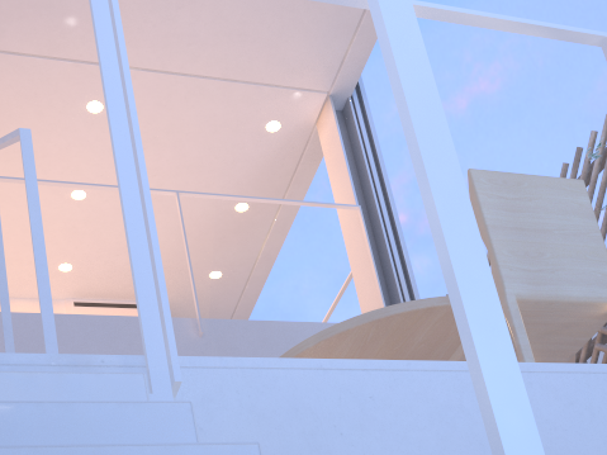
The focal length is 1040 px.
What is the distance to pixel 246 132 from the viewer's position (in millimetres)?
4275

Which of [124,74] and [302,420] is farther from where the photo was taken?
[124,74]

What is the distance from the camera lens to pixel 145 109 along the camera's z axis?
13.4 ft

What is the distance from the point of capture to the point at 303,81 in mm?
4135

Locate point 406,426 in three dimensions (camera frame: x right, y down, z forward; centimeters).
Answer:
(10, 19, 103)

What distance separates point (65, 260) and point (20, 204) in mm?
392

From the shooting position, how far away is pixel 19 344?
3.10 meters

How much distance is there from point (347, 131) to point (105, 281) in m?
1.35

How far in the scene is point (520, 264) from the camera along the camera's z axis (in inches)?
57.1

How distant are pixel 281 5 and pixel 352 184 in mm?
615

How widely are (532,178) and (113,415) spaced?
3.30ft

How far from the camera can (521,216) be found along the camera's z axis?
1.51m

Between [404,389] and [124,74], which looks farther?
[124,74]

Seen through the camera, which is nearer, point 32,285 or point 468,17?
point 468,17

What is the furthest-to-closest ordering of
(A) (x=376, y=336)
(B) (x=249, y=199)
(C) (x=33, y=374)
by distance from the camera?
(B) (x=249, y=199)
(A) (x=376, y=336)
(C) (x=33, y=374)

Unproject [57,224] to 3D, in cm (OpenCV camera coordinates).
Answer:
(-100, 1, 448)

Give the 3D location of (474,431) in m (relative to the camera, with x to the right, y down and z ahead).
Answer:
(0.18, 0.20, 1.06)

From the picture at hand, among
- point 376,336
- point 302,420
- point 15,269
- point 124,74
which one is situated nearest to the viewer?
point 302,420

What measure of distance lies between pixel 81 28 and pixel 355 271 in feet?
3.90

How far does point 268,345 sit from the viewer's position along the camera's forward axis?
3.38m

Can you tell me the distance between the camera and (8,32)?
12.2 ft

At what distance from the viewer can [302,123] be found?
4.30m

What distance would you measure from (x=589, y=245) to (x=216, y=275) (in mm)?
3517
